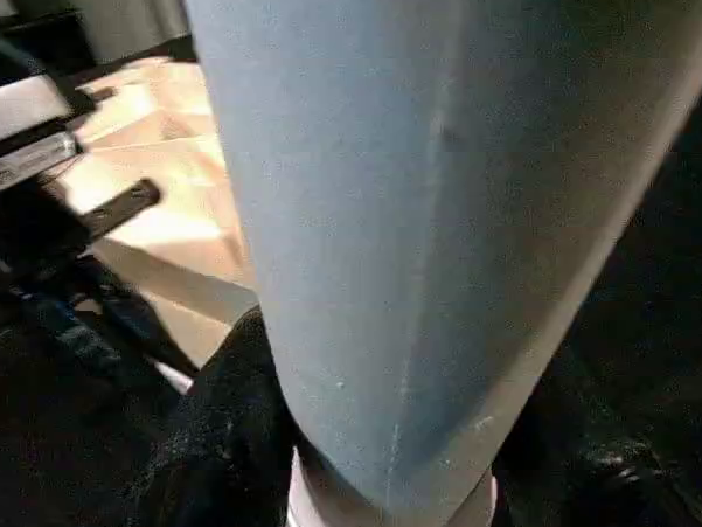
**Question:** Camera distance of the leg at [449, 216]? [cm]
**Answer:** Approximately 4 cm.

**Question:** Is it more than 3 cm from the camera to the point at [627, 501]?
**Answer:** Yes.

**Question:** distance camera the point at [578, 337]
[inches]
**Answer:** Approximately 9 in.

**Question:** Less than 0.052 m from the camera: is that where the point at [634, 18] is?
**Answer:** Yes.

